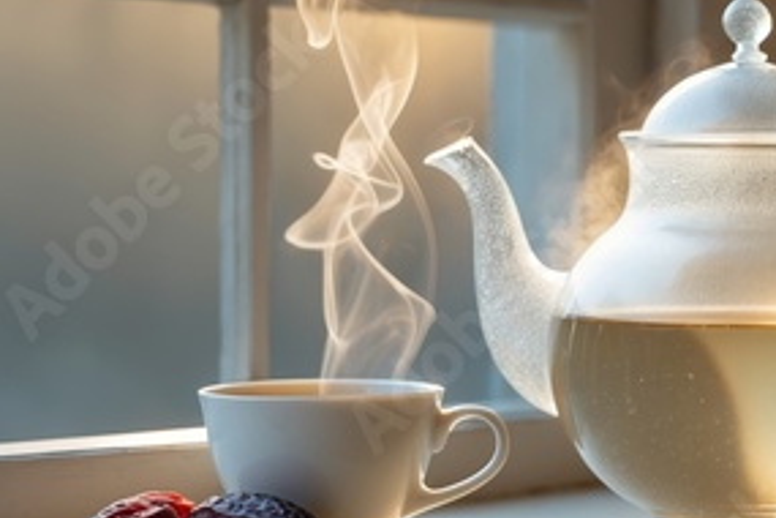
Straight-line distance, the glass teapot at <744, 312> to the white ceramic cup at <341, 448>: 6.0 inches.
